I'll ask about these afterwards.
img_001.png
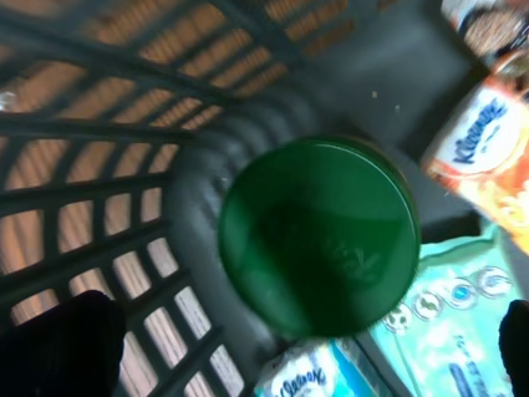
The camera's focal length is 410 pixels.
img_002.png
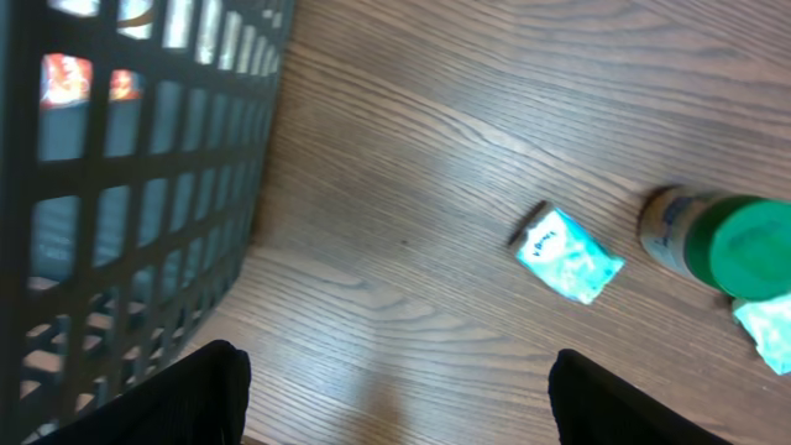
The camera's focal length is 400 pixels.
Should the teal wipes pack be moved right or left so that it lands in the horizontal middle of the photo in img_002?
Left.
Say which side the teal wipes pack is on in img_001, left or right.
Right.
